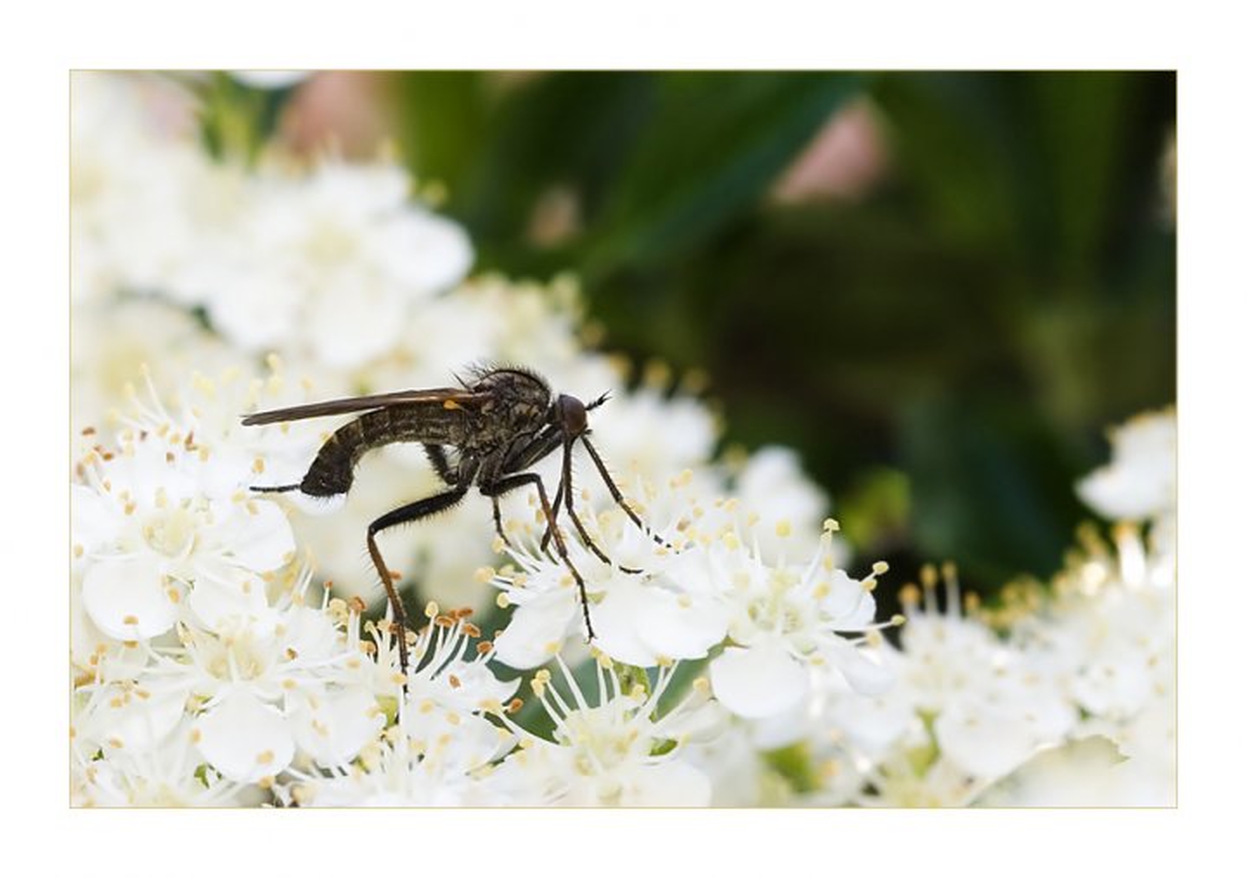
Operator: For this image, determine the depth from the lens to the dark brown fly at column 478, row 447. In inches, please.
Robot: 3in
